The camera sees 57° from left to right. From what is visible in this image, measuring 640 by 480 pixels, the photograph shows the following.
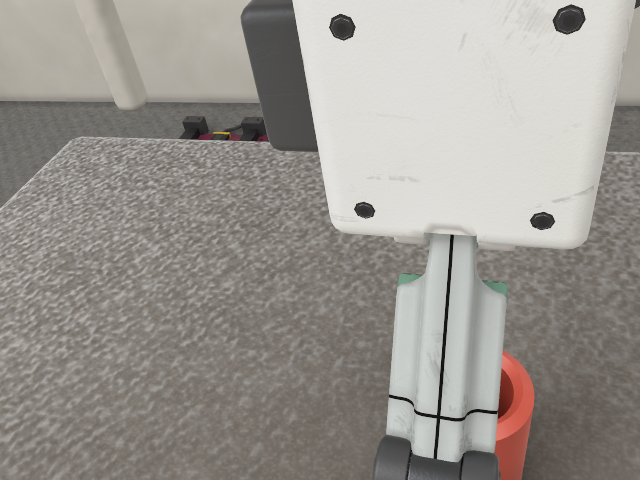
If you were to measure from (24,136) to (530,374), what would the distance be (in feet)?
7.61

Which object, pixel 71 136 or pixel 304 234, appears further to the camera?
pixel 71 136

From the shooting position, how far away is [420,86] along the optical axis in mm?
99

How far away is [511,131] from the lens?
0.10 meters

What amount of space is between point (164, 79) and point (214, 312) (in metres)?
2.01

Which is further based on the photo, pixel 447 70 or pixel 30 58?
pixel 30 58

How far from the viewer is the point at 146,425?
29.8 cm

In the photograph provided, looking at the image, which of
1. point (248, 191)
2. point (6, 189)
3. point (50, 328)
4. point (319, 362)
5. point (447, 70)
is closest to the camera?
point (447, 70)

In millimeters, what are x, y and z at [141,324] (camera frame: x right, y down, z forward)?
(-106, 50, 351)

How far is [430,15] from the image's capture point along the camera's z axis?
0.09 metres

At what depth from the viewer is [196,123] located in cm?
197.7

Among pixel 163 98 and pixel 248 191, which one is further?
pixel 163 98

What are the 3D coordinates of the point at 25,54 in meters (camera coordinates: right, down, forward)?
(-1.143, -0.720, 2.289)

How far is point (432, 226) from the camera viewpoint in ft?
0.39

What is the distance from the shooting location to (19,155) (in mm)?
2107

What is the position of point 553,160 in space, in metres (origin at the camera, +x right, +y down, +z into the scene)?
(0.040, -0.014, 0.101)

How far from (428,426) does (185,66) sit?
85.32 inches

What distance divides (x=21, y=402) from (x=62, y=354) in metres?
0.03

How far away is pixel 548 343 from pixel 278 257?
16.8cm

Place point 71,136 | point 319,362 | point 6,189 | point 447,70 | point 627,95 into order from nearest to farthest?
point 447,70 < point 319,362 < point 627,95 < point 6,189 < point 71,136

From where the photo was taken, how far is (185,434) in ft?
0.95

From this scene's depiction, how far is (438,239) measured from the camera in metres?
0.12

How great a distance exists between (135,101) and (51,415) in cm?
46.7
